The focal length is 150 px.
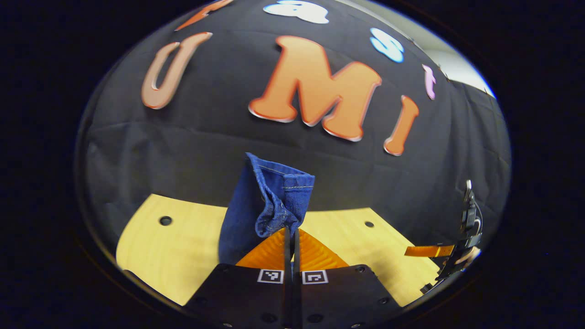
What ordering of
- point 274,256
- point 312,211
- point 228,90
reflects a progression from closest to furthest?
point 274,256 → point 228,90 → point 312,211

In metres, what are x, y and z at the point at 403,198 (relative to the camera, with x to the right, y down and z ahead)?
(0.714, 0.226, 0.721)

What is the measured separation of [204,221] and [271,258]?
462 millimetres

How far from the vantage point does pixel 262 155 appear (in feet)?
1.373

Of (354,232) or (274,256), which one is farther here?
(354,232)

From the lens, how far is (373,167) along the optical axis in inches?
21.11

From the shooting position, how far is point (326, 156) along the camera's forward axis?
462 mm

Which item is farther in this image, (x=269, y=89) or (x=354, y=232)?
(x=354, y=232)

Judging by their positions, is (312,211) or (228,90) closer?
(228,90)

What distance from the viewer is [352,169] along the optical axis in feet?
1.702

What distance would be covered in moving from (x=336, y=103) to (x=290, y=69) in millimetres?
165

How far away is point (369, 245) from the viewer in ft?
1.468

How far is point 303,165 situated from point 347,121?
210 millimetres

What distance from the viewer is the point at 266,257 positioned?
84mm

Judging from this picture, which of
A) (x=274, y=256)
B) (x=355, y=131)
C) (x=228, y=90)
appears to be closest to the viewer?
(x=274, y=256)

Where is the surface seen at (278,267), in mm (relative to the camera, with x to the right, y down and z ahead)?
(-9, 72, 72)

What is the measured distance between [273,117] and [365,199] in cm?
61.2

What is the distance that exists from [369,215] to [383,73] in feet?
2.441

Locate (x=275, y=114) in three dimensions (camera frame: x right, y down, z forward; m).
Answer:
(-0.044, -0.158, 0.358)

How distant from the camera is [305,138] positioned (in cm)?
41.4

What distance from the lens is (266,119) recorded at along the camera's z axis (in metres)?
0.360

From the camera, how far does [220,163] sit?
1.318 feet

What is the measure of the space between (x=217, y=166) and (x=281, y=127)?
0.234 metres
